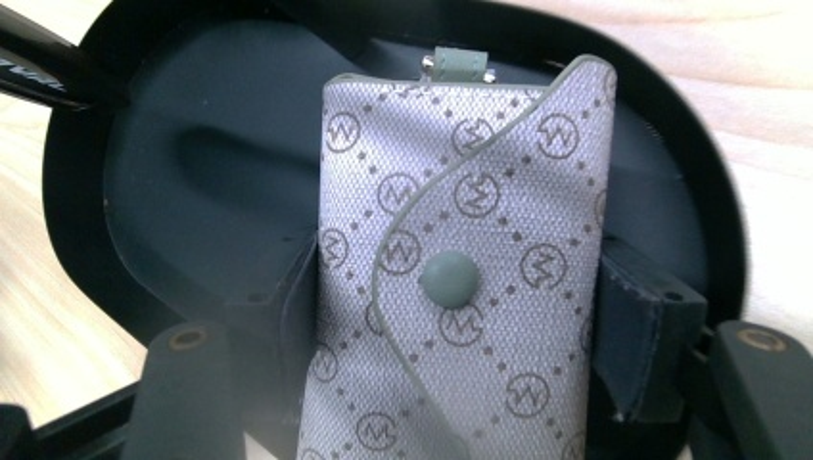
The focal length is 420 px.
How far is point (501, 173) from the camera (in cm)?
7.8
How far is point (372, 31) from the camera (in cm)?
16.0
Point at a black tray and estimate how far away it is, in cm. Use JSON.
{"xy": [135, 192], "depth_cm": 22.1}
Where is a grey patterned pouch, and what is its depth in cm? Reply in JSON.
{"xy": [461, 278], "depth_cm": 7.8}
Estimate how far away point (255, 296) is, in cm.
7.0
